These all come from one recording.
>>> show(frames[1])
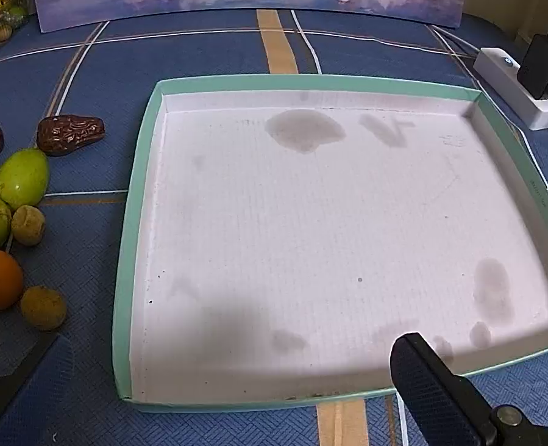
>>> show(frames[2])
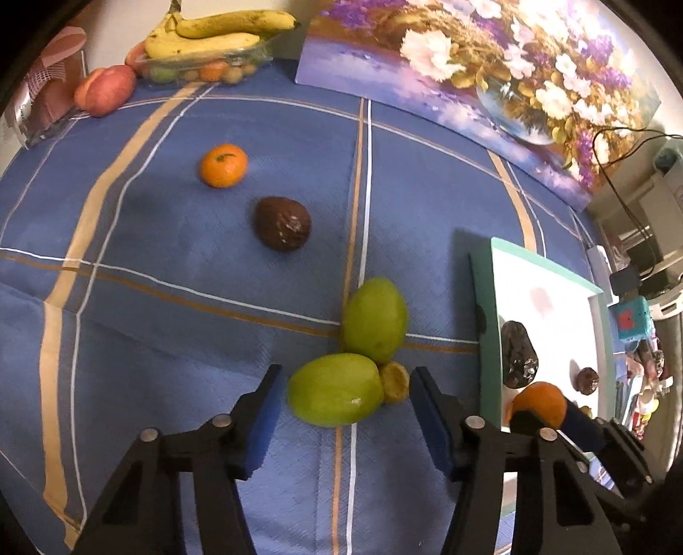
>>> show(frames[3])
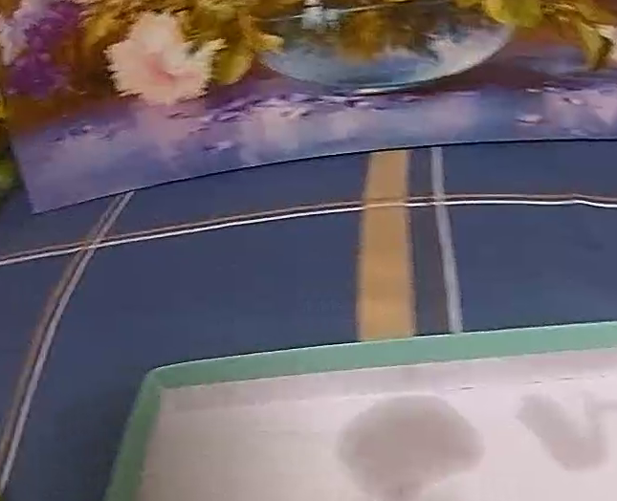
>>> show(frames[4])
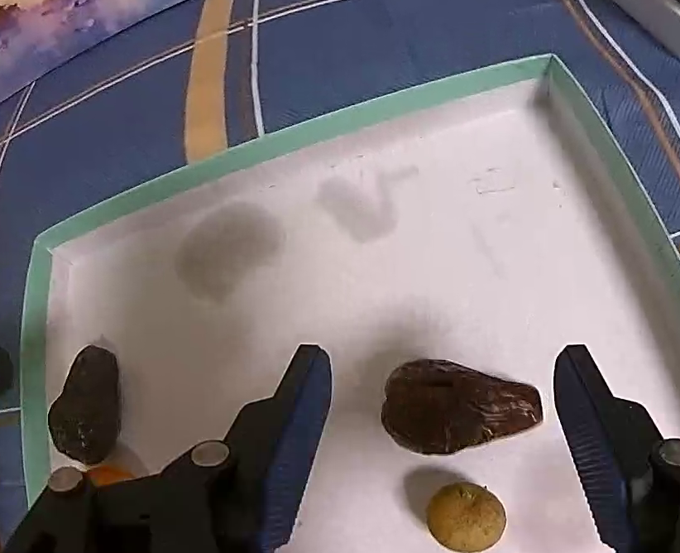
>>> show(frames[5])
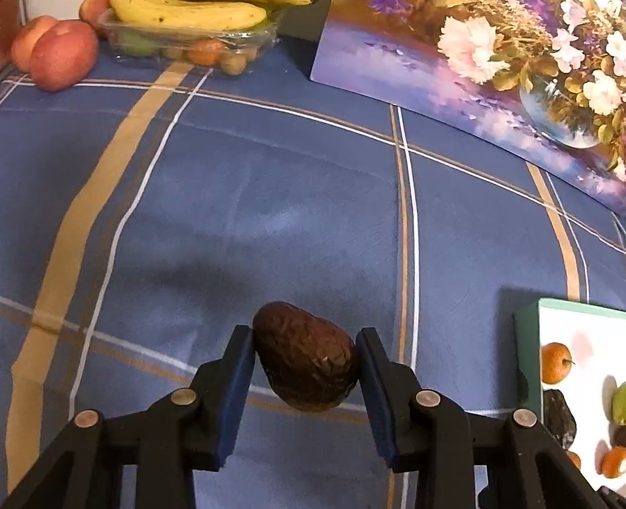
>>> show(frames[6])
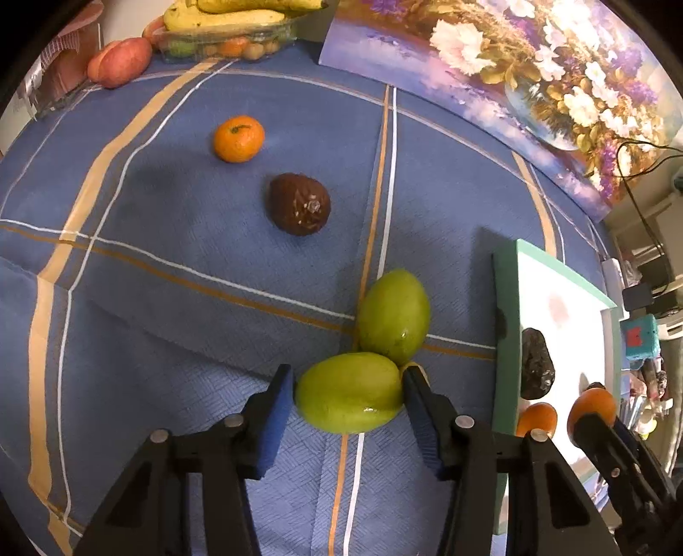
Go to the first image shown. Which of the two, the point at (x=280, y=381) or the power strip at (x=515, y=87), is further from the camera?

the power strip at (x=515, y=87)

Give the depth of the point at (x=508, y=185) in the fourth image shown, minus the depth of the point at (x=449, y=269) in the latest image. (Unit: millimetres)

35 millimeters

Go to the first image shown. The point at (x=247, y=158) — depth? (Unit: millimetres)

approx. 256 millimeters

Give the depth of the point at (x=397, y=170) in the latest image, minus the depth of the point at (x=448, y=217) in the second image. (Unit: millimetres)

-32 millimeters

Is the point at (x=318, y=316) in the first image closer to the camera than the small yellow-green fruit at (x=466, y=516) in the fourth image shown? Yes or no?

no

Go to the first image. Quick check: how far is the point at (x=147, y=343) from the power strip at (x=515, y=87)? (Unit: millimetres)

approx. 423 millimeters

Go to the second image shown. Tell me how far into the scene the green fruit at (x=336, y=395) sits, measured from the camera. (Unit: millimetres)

approx. 117 millimeters

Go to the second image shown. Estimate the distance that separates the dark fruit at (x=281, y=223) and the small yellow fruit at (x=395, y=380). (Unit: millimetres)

approx. 114 millimeters

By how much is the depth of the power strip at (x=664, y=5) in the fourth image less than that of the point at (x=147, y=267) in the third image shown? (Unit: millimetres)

160 millimeters

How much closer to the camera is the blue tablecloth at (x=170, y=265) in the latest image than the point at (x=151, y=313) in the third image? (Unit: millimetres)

199 millimeters

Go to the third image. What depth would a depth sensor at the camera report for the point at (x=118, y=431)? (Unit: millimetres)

approx. 267 millimeters

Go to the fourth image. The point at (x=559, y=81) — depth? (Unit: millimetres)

approx. 200 millimeters

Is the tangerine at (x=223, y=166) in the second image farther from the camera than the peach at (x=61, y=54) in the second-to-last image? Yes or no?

no

